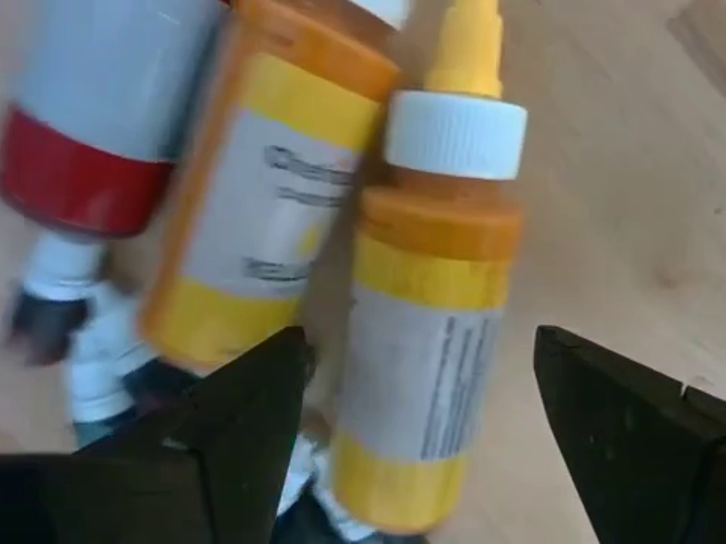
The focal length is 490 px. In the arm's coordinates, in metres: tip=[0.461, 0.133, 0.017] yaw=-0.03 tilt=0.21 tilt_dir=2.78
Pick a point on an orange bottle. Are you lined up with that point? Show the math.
Orange bottle: at (431, 340)
Going straight down, the gripper lands at: (431, 351)
Offset right in the image ~ 0.001 m
Offset up in the image ~ 0.006 m
Image right, in the arm's axes = (cos(yaw), sin(yaw)) = (cos(-0.03), sin(-0.03)) = (1.000, -0.030)
Image up, in the arm's axes = (-sin(yaw), cos(yaw)) = (0.030, 1.000)
Move = offset right * image right + offset up * image up = 0.001 * (1.000, -0.030) + 0.006 * (0.030, 1.000) = (0.001, 0.006) m
New position = tip + move = (0.461, 0.133) + (0.001, 0.006) = (0.462, 0.139) m
Distance to move = sqrt(0.001**2 + 0.006**2) = 0.006 m
Lined up (within 0.02 m)? 0.006 < 0.02, so yes
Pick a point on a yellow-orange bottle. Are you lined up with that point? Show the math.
Yellow-orange bottle: at (266, 197)
Going straight down, the gripper lands at: (431, 351)
Offset right in the image ~ -0.031 m
Offset up in the image ~ 0.034 m
Image right, in the arm's axes = (cos(yaw), sin(yaw)) = (cos(-0.03), sin(-0.03)) = (1.000, -0.030)
Image up, in the arm's axes = (-sin(yaw), cos(yaw)) = (0.030, 1.000)
Move = offset right * image right + offset up * image up = -0.031 * (1.000, -0.030) + 0.034 * (0.030, 1.000) = (-0.030, 0.035) m
New position = tip + move = (0.461, 0.133) + (-0.030, 0.035) = (0.431, 0.168) m
Distance to move = sqrt((-0.030)**2 + 0.035**2) = 0.046 m
Lined up (within 0.02 m)? 0.046 >= 0.02, so no
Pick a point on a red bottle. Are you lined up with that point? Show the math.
Red bottle: at (102, 129)
Going straight down, the gripper lands at: (431, 351)
Offset right in the image ~ -0.065 m
Offset up in the image ~ 0.047 m
Image right, in the arm's axes = (cos(yaw), sin(yaw)) = (cos(-0.03), sin(-0.03)) = (1.000, -0.030)
Image up, in the arm's axes = (-sin(yaw), cos(yaw)) = (0.030, 1.000)
Move = offset right * image right + offset up * image up = -0.065 * (1.000, -0.030) + 0.047 * (0.030, 1.000) = (-0.064, 0.049) m
New position = tip + move = (0.461, 0.133) + (-0.064, 0.049) = (0.397, 0.182) m
Distance to move = sqrt((-0.064)**2 + 0.049**2) = 0.081 m
Lined up (within 0.02 m)? 0.081 >= 0.02, so no
